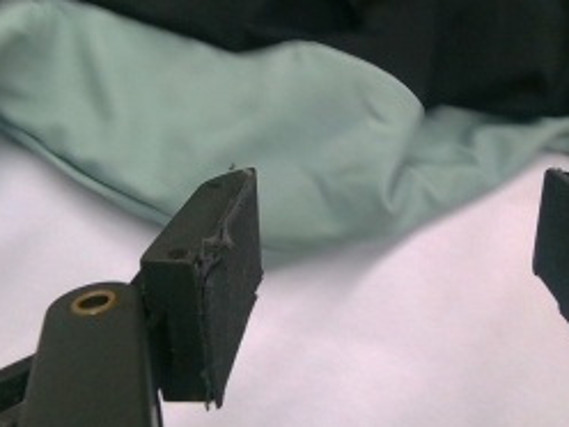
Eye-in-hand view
> Tell me: point 489,129 or point 19,352, which is nearer the camera?
Point 19,352.
> Quick one: depth of the black cloth @ 460,28, in cm?
20.4 centimetres.
> What is the distance between the camera and point 338,366, in cm?
16.8 centimetres.
> Would you say point 352,350 sits under 25 centimetres away from the camera?
Yes.
> Tell me the distance between the camera and point 533,313. (in cm)
18.8 centimetres.
